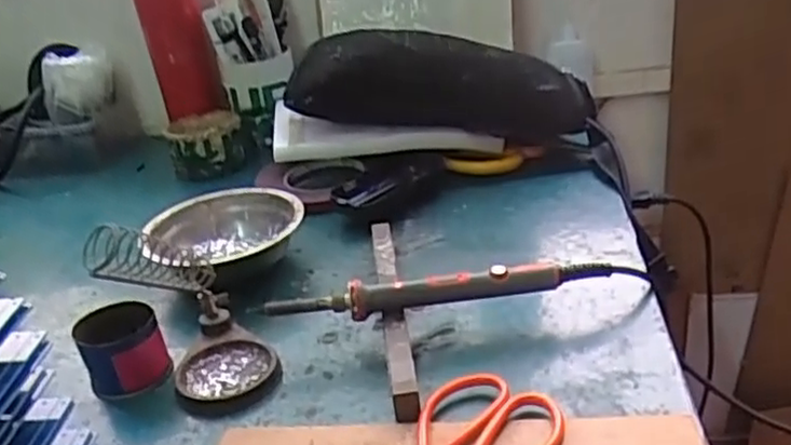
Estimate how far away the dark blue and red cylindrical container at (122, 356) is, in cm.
49.0
